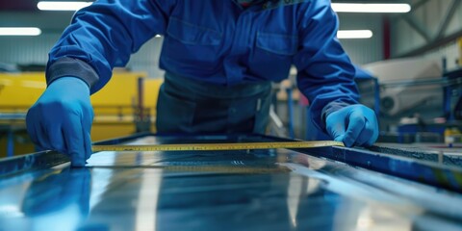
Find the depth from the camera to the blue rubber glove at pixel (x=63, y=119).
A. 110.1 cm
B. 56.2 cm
A
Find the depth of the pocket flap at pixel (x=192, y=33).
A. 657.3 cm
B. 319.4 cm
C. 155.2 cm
C
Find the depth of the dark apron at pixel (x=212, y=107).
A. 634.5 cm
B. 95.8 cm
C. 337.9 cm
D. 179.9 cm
D
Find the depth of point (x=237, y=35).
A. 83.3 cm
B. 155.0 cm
B
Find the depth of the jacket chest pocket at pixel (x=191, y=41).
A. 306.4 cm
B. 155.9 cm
B
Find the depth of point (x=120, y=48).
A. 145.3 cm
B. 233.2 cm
A
